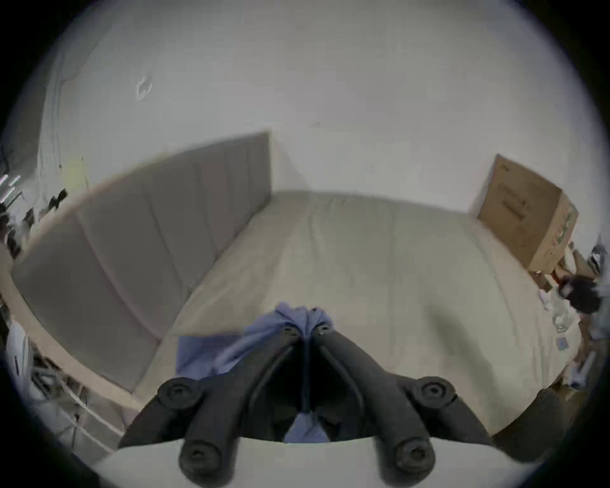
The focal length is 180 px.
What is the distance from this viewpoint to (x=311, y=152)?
0.957 meters

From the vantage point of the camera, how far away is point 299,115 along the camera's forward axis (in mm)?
838

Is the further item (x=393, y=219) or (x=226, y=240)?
(x=393, y=219)

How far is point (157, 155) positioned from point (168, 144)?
0.596 feet

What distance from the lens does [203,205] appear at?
0.456 metres

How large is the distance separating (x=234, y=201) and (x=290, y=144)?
54.9 centimetres

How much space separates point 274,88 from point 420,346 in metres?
1.266

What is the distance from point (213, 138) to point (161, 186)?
922 millimetres

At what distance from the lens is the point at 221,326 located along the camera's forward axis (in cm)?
37.3

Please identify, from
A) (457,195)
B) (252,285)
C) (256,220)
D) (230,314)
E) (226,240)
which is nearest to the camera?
(230,314)

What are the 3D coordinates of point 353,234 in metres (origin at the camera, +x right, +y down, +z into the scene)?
(0.187, -0.039, 0.690)

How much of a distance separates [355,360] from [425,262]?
63.3cm

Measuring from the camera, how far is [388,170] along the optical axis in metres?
0.940

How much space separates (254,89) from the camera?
756 mm

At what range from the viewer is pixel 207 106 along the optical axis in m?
0.821

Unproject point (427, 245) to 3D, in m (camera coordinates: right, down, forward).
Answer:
(0.505, 0.001, 0.636)

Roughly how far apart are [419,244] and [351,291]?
0.399 m

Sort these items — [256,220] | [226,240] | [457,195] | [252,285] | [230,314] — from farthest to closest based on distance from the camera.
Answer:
[457,195] > [256,220] > [226,240] > [252,285] > [230,314]

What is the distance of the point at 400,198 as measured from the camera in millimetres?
1023

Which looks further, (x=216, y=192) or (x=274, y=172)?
(x=274, y=172)

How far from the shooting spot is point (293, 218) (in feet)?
2.612

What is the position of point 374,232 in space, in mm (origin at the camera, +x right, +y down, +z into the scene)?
(285, -51, 708)

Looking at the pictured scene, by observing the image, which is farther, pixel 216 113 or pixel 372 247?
pixel 216 113
